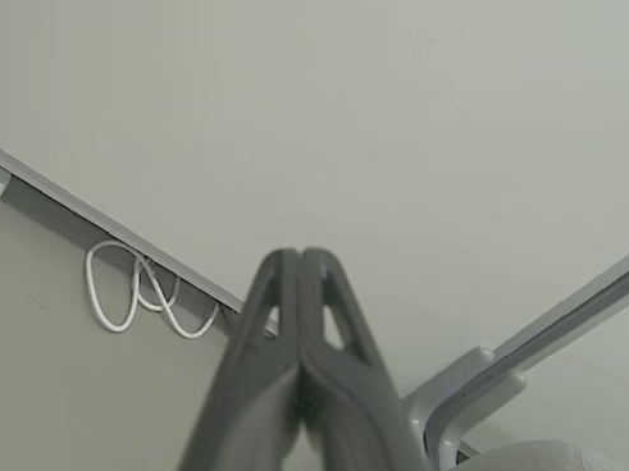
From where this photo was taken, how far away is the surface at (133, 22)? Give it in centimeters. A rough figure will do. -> 66 centimeters
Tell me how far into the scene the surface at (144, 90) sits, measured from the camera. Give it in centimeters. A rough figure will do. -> 71 centimeters
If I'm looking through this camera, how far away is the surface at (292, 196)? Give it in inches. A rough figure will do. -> 31 inches
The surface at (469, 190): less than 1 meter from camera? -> yep
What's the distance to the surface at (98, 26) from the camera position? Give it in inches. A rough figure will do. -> 26 inches
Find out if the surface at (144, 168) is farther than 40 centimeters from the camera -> yep
